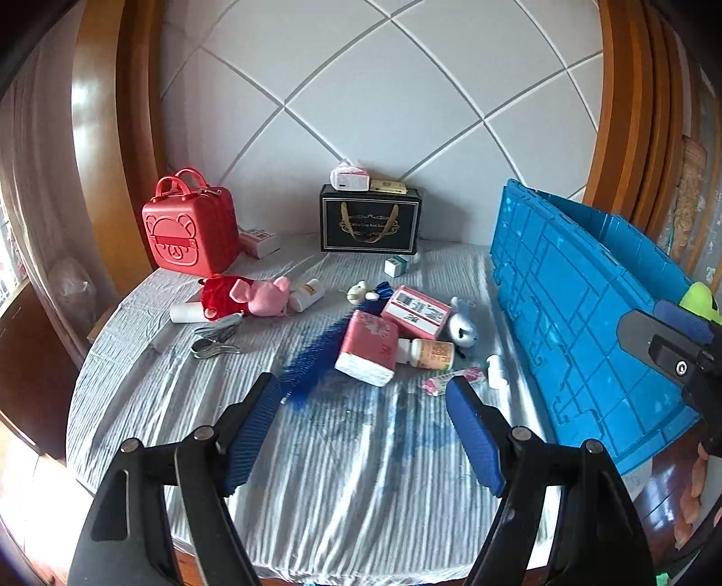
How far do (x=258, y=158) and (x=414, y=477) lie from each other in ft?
2.98

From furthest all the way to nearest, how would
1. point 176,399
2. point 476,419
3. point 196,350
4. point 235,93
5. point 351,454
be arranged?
point 235,93, point 196,350, point 176,399, point 351,454, point 476,419

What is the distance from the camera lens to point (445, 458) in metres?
0.35

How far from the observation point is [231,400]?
0.42 metres

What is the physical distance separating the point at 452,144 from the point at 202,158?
31.84 inches

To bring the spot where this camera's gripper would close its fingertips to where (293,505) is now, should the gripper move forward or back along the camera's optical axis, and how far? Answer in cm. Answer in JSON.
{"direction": "forward", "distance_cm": 16.4}

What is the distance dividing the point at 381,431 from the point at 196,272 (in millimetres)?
612

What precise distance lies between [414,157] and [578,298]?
0.64 metres

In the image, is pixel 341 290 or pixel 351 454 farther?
pixel 341 290

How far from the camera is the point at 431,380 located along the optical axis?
45.1 centimetres

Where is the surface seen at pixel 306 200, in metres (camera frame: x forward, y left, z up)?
(0.838, 0.175, 0.337)

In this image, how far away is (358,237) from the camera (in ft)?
2.54

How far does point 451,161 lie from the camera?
2.418 ft

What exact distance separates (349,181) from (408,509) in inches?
28.30

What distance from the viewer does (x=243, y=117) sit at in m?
0.65

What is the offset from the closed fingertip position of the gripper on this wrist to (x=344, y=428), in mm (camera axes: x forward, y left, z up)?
(266, 25, -155)

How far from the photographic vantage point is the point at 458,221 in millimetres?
861

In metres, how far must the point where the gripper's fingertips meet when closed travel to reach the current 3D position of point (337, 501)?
0.29

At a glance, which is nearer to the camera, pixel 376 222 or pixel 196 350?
pixel 196 350

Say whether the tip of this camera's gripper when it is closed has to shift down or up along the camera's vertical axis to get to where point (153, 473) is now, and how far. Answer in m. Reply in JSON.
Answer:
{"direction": "down", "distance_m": 0.019}

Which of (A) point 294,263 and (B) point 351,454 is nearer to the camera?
(B) point 351,454

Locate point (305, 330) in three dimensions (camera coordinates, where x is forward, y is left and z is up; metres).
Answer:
(0.557, 0.112, -0.052)

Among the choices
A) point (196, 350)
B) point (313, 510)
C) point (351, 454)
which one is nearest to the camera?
point (313, 510)

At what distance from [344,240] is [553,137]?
794 millimetres

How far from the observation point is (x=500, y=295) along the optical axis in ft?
2.03

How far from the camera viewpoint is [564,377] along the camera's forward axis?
312mm

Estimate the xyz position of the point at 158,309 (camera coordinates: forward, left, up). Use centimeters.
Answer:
(58.2, 52.6, -1.1)
